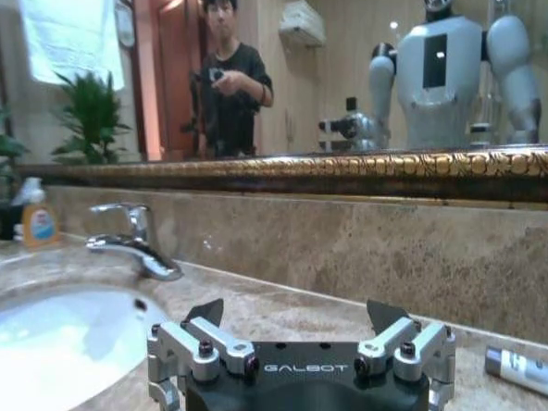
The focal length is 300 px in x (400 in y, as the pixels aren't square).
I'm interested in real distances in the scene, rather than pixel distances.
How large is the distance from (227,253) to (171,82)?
2221 mm

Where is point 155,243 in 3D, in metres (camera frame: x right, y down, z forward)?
(-0.255, 0.062, 0.647)

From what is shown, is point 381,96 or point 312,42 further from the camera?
point 312,42

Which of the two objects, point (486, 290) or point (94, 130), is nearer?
point (486, 290)

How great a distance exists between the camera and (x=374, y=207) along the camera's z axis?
0.45m

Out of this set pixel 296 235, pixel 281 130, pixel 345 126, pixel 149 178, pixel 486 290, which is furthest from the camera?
pixel 281 130

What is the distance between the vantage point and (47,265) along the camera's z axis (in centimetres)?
75.7

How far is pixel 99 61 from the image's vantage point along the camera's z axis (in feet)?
4.96

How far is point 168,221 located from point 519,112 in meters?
1.16

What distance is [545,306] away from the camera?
34.4 centimetres

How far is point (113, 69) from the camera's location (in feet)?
5.14

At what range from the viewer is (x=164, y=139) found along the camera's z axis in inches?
103.55

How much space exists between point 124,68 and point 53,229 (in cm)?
97.2

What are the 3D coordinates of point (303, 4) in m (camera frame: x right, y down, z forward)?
(0.233, -1.202, 2.397)

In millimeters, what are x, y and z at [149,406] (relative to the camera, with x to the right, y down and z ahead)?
(-130, 158, 313)

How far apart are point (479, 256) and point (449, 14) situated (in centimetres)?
95.5

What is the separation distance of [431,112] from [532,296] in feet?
2.78

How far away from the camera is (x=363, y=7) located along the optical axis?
2720mm

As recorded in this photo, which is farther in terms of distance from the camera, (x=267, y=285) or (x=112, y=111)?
(x=112, y=111)

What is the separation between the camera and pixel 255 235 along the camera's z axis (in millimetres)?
577

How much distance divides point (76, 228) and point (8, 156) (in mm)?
373

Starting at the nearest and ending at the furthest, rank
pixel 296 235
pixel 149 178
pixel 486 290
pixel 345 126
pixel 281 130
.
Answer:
pixel 486 290 < pixel 296 235 < pixel 149 178 < pixel 345 126 < pixel 281 130

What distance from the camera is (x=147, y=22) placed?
2.62 m
